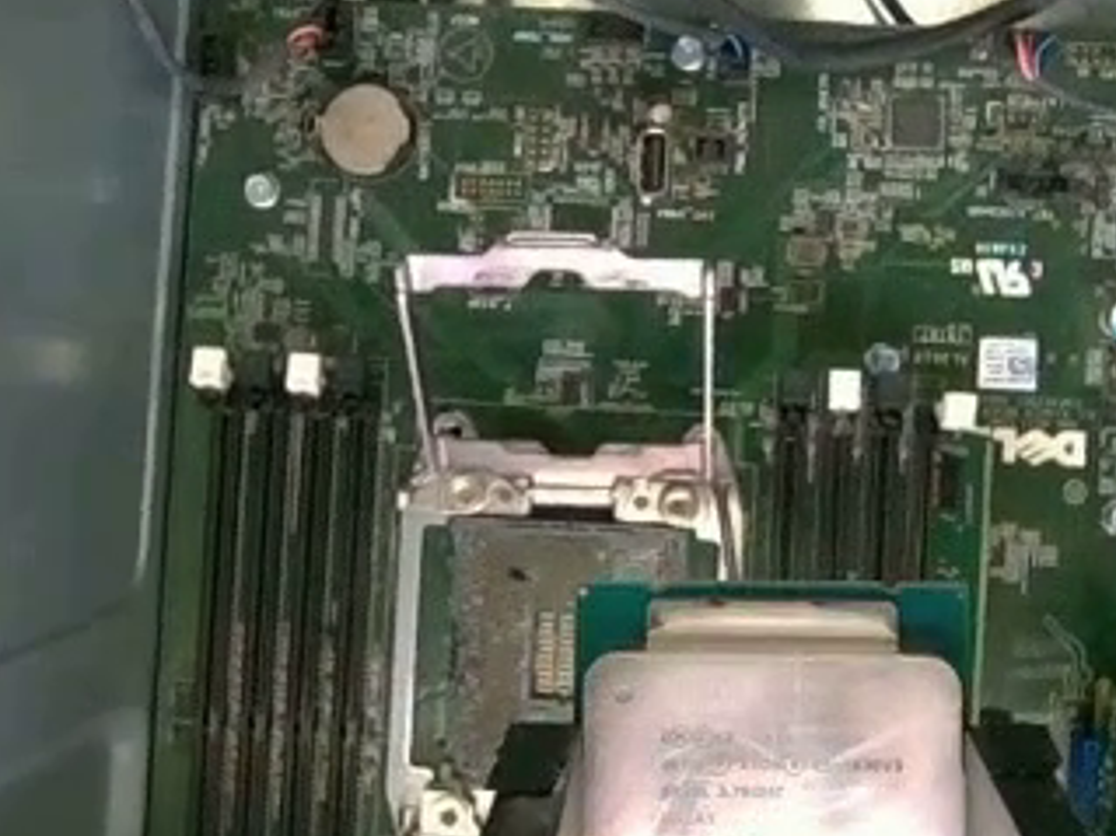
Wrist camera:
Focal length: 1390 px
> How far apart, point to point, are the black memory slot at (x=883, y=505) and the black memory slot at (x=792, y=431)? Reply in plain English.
That's roughly 1.0 in.
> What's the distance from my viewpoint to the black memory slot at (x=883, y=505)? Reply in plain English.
That's 11.9 in.
